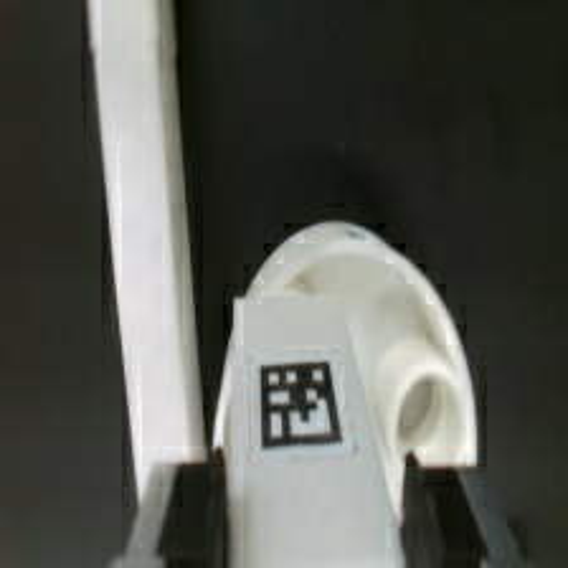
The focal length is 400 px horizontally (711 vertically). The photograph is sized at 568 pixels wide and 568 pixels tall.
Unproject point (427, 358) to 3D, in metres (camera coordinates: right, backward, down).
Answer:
(0.058, -0.168, 0.019)

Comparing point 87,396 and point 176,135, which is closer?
point 176,135

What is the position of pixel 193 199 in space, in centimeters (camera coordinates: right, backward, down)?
(-3.9, -16.7, -1.9)

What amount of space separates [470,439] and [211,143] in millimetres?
128

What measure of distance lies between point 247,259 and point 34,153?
0.09 metres

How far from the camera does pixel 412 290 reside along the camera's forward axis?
168mm

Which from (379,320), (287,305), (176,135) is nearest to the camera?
(287,305)

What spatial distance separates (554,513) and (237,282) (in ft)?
0.54

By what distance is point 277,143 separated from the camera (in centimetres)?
16.7

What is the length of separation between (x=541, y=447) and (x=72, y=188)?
0.719 feet

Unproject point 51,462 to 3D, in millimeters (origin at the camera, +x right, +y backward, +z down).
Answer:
(-103, -176, 45)

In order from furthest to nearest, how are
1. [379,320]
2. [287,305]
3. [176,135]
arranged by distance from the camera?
[379,320] → [176,135] → [287,305]

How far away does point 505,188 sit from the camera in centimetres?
17.5

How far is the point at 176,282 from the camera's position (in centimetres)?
14.0

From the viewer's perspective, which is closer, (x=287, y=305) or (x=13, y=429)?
(x=287, y=305)

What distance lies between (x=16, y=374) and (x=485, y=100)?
209 mm

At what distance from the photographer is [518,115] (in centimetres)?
17.2

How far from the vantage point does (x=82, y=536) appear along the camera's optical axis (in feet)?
0.59

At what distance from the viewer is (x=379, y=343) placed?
6.85 inches

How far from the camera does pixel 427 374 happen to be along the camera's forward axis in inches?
6.58

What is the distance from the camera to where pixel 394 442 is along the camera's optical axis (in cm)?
17.2

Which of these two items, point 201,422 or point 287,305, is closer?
point 287,305

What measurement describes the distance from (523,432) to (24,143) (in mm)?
229
